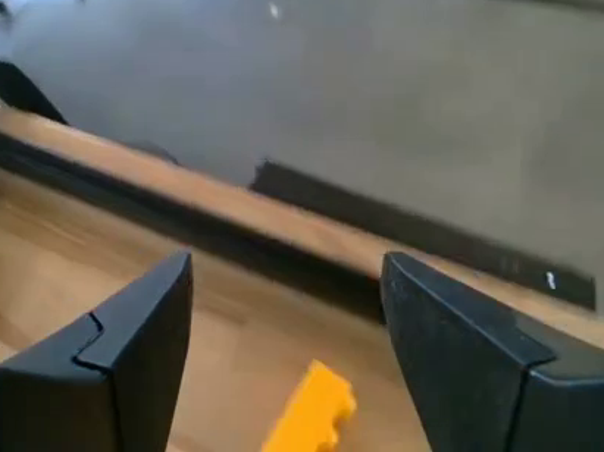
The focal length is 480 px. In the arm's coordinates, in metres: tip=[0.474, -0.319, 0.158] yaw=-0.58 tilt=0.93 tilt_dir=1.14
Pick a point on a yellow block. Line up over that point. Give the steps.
Yellow block: pixel (312, 410)
Where the gripper would land: (325, 373)
Error right in the image ≈ -0.007 m
Error up in the image ≈ -0.014 m
Image right, in the arm's axes = (cos(yaw), sin(yaw)) = (cos(-0.58), sin(-0.58)) = (0.836, -0.548)
Image up, in the arm's axes = (-sin(yaw), cos(yaw)) = (0.548, 0.836)
Move = error right × image right + error up × image up = -0.007 × (0.836, -0.548) + (-0.014) × (0.548, 0.836) = (-0.014, -0.008) m
New position = tip + move = (0.474, -0.319) + (-0.014, -0.008) = (0.460, -0.327) m
Distance to move = √((-0.014)² + (-0.008)²) = 0.016 m
Lined up before moving (within 0.02 m)? 0.016 < 0.02, so yes
